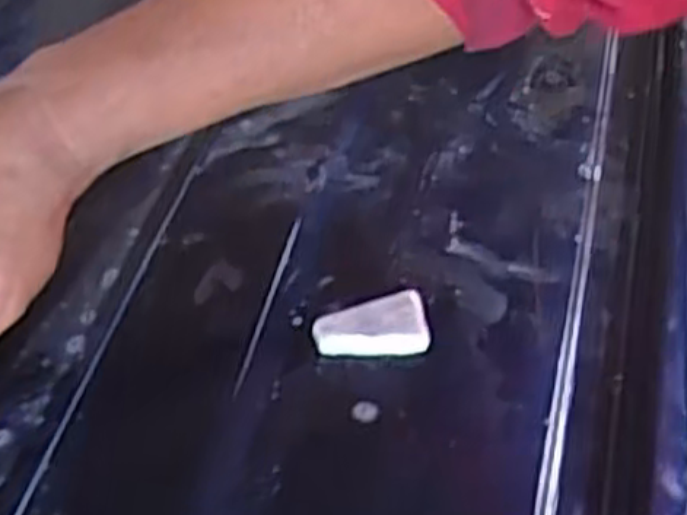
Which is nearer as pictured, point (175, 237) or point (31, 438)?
point (31, 438)

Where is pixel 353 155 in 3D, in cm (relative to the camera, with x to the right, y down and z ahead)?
(0.6, -5.4, 56.5)

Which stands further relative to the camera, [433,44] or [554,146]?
[554,146]

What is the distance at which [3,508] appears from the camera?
0.402m

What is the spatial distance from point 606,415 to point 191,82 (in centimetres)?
22.5

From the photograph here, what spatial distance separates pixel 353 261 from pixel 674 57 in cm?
27.9

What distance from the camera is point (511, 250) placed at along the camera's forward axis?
513mm

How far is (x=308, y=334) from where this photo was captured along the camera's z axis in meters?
0.470

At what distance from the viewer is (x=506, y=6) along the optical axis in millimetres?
421

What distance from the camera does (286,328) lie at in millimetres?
471

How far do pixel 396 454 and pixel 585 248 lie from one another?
0.559ft

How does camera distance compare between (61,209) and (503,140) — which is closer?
(61,209)

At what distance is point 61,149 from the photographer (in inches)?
16.02

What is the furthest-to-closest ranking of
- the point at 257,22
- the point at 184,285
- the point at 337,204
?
the point at 337,204 → the point at 184,285 → the point at 257,22

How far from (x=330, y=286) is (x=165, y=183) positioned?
0.116m

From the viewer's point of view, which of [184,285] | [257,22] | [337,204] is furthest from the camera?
[337,204]

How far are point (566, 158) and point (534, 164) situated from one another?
0.060ft

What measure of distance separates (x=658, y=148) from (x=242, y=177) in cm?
23.4

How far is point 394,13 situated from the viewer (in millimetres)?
411

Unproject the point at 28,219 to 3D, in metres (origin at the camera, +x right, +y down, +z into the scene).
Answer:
(-0.120, -0.014, 0.407)

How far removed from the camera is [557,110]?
1.986ft

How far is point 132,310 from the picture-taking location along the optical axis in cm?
47.0

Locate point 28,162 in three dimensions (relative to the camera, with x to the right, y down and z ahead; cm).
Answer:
(-11.8, -3.5, 40.1)
